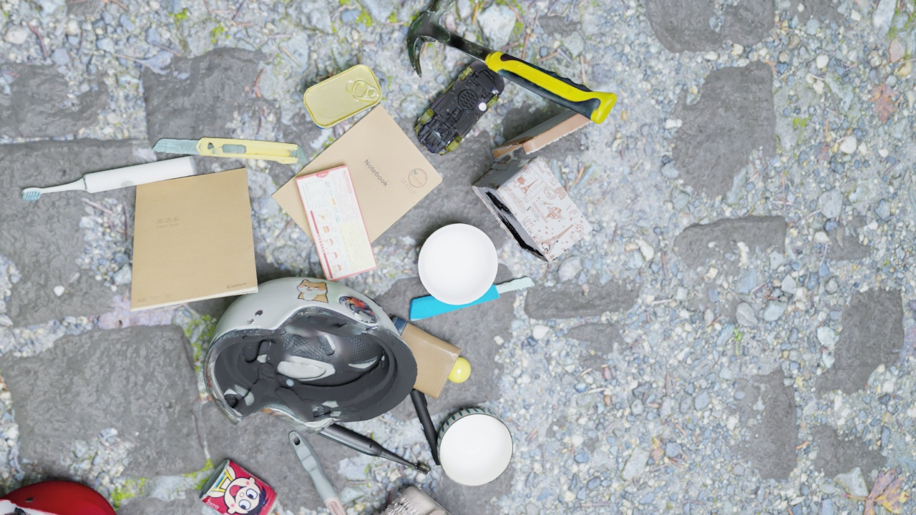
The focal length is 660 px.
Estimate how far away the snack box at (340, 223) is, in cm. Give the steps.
Endpoints: (321, 170), (352, 275)
Real size ≈ 15.8 cm
Size in pixels = √((352 - 321)² + (275 - 170)²) = 109 px
Depth = focal length · real size / size in pixels = 660 · 15.8 / 109 = 95.7 cm
